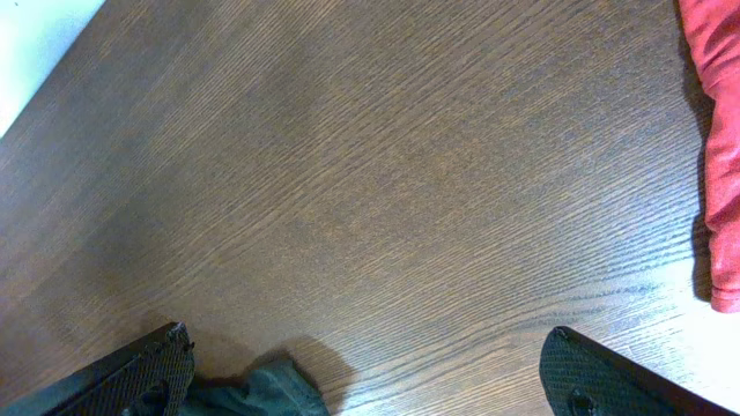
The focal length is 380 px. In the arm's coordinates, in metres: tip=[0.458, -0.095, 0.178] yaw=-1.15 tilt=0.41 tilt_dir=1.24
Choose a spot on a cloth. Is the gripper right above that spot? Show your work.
Cloth: at (710, 45)
Spot straight below the gripper: (446, 218)
Offset right in the picture ≈ 0.137 m
Offset up in the picture ≈ 0.104 m
Picture right, in the arm's axes = (cos(yaw), sin(yaw)) = (cos(-1.15), sin(-1.15)) = (0.408, -0.913)
Picture up, in the arm's axes = (-sin(yaw), cos(yaw)) = (0.913, 0.408)
Move = offset right × picture right + offset up × picture up = 0.137 × (0.408, -0.913) + 0.104 × (0.913, 0.408) = (0.151, -0.083) m
New position = tip + move = (0.458, -0.095) + (0.151, -0.083) = (0.609, -0.178) m
Length of the move = √(0.151² + (-0.083)²) = 0.172 m
Lined up (within 0.02 m)? 0.172 ≥ 0.02, so no
